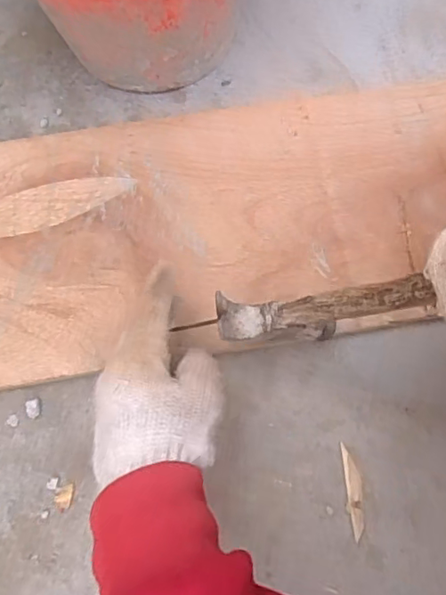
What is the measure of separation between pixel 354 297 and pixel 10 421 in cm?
30.1

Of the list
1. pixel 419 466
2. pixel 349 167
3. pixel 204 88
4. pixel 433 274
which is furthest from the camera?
pixel 204 88

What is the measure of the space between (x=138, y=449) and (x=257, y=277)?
207 mm

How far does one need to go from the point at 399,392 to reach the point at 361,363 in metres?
0.04

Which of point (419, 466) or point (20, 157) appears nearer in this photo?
point (419, 466)

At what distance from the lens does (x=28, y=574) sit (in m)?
0.43

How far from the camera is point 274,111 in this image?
509 millimetres

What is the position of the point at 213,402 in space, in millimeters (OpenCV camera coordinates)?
(-5, 57, 326)

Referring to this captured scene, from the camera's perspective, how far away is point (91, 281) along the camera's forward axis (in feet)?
1.56

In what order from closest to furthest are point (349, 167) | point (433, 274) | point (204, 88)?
1. point (433, 274)
2. point (349, 167)
3. point (204, 88)

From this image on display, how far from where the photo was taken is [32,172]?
0.50 meters

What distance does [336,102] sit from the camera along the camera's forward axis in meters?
0.51

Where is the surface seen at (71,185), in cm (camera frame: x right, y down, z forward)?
(-14.5, -10.9, 49.8)

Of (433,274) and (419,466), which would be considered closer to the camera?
(433,274)

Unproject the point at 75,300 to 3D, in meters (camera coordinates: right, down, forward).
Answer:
(-0.128, -0.001, 0.471)

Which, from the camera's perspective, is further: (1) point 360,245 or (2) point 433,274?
(1) point 360,245

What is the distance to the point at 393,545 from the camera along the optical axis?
42.4 centimetres

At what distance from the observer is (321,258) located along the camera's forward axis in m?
0.47

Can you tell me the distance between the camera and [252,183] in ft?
1.61

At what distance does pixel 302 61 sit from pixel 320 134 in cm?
11.8

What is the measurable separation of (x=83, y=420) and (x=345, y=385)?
0.713 feet

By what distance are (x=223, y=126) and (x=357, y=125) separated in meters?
0.13

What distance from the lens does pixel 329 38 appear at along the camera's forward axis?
56.4cm
